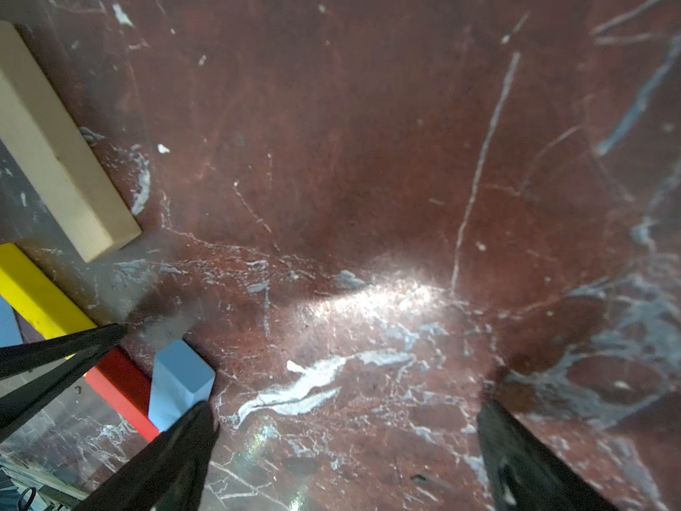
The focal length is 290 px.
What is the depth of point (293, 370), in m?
0.134
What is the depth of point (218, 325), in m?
0.142
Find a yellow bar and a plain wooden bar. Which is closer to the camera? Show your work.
Yellow bar: at (40, 302), depth ≈ 17.7 cm
Plain wooden bar: at (6, 82), depth ≈ 11.0 cm
Comparison: 11.0 < 17.7
Closer: plain wooden bar
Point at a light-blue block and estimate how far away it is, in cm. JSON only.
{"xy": [181, 373], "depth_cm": 14.7}
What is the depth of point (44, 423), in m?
0.329
